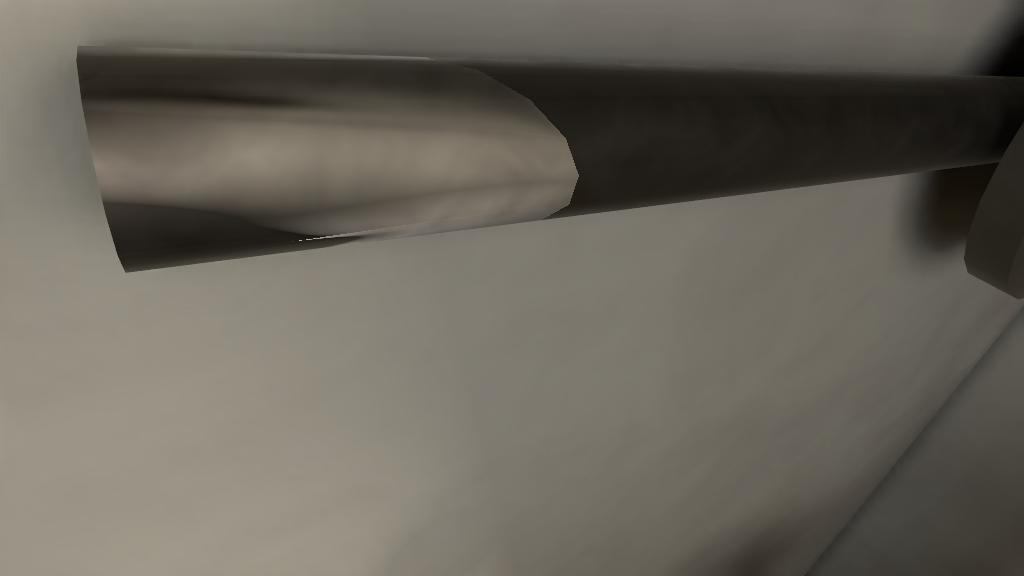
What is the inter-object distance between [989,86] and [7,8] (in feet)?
2.62

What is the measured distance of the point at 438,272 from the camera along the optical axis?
1.429 ft

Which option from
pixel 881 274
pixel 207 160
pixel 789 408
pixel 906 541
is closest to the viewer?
pixel 207 160

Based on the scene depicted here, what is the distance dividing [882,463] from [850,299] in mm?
1102

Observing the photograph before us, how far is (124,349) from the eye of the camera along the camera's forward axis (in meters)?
0.35

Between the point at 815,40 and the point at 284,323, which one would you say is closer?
the point at 284,323

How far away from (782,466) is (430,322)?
1008 mm

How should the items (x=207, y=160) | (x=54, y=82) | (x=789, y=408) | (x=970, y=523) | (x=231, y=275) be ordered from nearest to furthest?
(x=207, y=160) < (x=54, y=82) < (x=231, y=275) < (x=789, y=408) < (x=970, y=523)

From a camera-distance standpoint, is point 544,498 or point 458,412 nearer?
point 458,412

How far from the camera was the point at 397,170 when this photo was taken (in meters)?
0.28

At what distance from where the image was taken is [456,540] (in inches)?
26.83

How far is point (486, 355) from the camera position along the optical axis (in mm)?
518

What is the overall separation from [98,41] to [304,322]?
0.20m

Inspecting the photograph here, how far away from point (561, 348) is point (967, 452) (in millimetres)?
1631

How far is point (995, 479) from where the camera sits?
5.065 feet

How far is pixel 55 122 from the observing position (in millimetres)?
269

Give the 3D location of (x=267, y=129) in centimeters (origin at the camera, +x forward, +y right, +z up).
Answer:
(25.1, -10.6, 6.9)

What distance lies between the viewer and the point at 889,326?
1.02m

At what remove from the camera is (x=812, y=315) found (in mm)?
826

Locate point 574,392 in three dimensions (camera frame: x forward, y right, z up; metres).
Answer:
(0.626, 0.068, -0.114)

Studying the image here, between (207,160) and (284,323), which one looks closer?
(207,160)

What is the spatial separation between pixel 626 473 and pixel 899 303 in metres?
0.57

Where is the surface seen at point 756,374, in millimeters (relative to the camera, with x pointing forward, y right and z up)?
(846, 359, -127)
